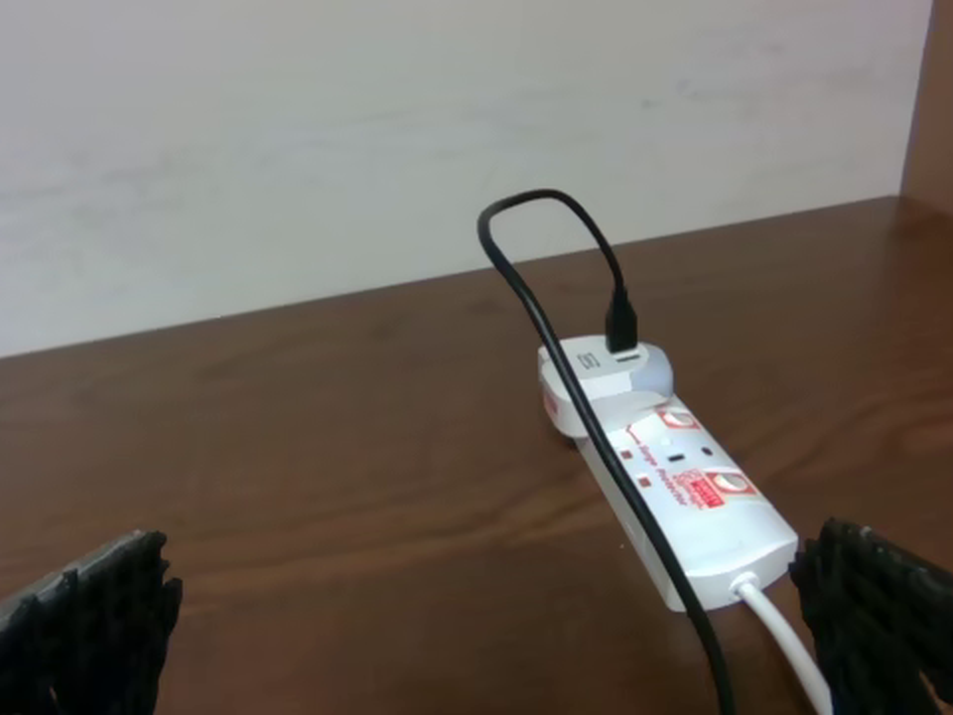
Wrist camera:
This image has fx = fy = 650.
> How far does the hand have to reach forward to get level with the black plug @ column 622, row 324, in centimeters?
26 cm
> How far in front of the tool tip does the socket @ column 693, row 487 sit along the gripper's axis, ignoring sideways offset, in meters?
0.18 m
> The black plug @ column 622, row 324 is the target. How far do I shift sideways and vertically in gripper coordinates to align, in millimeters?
right by 84 mm / down by 62 mm
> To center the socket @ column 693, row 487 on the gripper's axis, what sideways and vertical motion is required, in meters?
right by 0.11 m / down by 0.11 m
